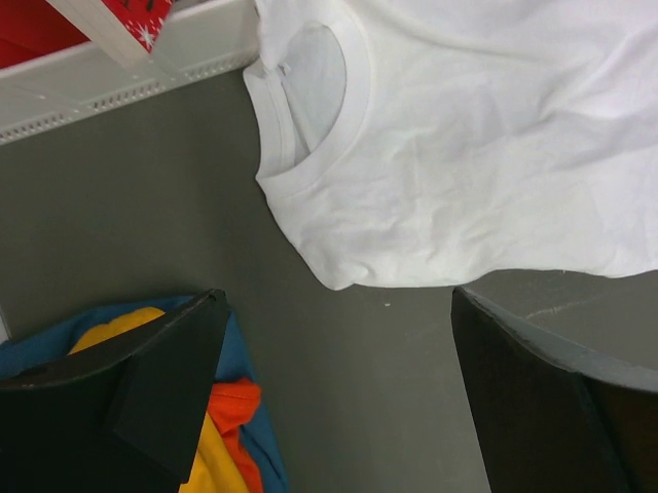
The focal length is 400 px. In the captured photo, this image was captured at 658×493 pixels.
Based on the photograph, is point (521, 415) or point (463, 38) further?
point (463, 38)

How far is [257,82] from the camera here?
317mm

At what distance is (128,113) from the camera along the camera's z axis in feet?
1.062

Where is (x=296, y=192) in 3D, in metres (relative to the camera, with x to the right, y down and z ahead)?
(-0.030, -0.044, 0.320)

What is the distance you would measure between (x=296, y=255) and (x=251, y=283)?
45mm

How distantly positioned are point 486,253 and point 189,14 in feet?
0.834

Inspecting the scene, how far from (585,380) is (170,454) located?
9.5 centimetres

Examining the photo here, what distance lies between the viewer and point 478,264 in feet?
1.010

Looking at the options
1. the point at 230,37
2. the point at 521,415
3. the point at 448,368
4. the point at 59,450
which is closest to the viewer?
the point at 59,450

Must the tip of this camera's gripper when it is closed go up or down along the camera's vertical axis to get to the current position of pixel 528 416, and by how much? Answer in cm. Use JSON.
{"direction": "down", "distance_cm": 1.8}

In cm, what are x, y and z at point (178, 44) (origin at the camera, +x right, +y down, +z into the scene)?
(-10.2, -13.3, 26.1)

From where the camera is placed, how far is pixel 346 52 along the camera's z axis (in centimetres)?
31.1

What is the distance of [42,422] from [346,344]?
0.948ft

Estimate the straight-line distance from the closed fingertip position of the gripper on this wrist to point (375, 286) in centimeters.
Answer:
17.9

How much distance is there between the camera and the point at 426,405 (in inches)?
13.37

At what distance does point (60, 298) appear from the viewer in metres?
0.336

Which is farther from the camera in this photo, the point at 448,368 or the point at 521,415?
the point at 448,368

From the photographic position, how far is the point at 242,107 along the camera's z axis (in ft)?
1.056

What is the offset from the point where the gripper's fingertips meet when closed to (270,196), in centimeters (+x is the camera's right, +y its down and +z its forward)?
(-5.2, -6.0, 17.3)

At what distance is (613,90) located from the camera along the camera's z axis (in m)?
0.310

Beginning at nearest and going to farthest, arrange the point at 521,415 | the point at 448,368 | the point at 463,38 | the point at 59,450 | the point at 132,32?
the point at 59,450, the point at 521,415, the point at 132,32, the point at 463,38, the point at 448,368

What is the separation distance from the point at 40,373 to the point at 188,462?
5.5cm

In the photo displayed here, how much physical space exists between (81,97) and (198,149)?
0.287 feet

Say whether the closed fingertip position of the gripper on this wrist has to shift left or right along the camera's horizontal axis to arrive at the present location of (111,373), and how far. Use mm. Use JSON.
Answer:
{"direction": "left", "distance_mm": 43}

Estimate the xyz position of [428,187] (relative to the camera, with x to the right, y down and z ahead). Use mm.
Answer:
(75, -48, 321)

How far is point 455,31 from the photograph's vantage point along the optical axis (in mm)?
306

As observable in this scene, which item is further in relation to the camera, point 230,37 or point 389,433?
point 389,433
